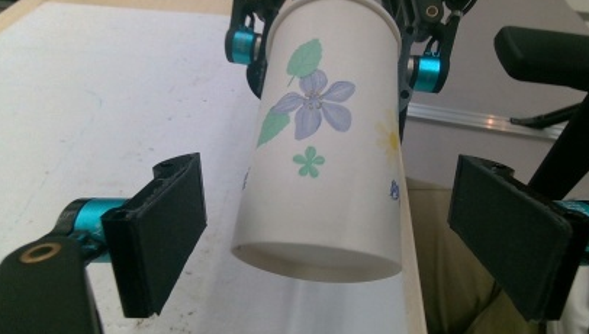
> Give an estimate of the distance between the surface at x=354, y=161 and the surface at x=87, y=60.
42.1 cm
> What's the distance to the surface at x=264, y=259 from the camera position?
10.1 cm
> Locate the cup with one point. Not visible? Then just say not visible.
x=321, y=138
